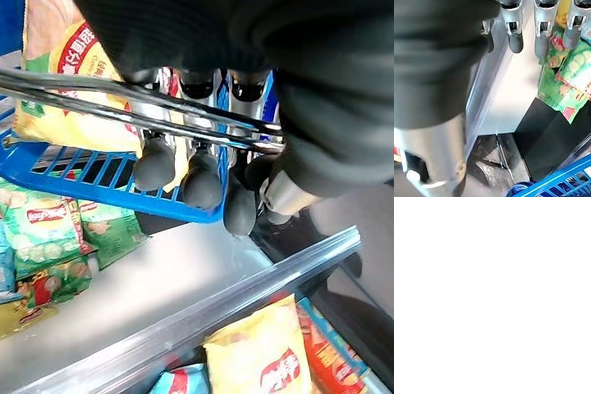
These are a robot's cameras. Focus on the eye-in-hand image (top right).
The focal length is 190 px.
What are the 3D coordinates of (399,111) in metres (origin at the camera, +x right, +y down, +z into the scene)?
(-0.033, 0.005, 0.072)

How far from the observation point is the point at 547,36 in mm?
166

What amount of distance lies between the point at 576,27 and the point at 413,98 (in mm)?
130

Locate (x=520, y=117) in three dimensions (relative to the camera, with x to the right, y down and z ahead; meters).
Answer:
(0.121, 0.081, 0.820)

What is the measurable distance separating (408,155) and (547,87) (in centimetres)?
53.2

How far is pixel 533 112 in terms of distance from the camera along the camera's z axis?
0.81 m

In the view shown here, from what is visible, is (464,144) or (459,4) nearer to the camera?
(459,4)

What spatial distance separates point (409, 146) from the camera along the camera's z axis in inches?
3.45

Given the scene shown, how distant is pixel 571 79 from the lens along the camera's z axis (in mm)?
490

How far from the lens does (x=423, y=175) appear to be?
102 mm

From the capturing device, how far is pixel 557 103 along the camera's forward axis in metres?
0.56

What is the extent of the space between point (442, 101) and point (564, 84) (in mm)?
497

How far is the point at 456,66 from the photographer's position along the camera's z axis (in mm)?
64

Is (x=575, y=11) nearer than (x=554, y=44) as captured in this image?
Yes

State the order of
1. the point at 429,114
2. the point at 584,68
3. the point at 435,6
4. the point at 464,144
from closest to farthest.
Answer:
1. the point at 435,6
2. the point at 429,114
3. the point at 464,144
4. the point at 584,68

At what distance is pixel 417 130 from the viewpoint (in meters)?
0.08

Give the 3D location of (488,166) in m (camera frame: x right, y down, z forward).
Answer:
(-0.017, 0.366, 1.041)

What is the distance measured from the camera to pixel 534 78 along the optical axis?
669mm

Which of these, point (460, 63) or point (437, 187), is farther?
point (437, 187)

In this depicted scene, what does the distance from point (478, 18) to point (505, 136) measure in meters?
0.85

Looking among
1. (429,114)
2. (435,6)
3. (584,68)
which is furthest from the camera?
(584,68)

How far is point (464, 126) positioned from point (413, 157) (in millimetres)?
27

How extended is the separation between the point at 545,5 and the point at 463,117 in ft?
0.34
